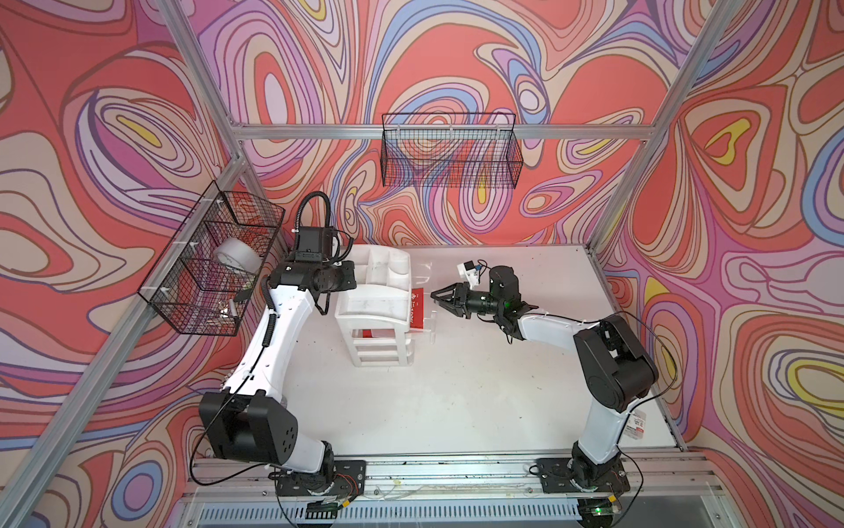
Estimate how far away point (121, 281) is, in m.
0.595
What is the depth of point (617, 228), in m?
1.122
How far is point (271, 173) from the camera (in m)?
1.020
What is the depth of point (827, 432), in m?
0.536
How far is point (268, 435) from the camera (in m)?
0.414
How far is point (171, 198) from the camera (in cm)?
71.3
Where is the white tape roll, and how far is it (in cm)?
(236, 254), 74.9 cm
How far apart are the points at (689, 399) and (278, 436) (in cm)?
95.2
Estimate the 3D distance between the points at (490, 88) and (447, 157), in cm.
22.1
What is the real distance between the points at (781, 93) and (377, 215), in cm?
101.1
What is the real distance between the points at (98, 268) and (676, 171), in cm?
129.4
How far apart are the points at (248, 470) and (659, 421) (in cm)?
94.6
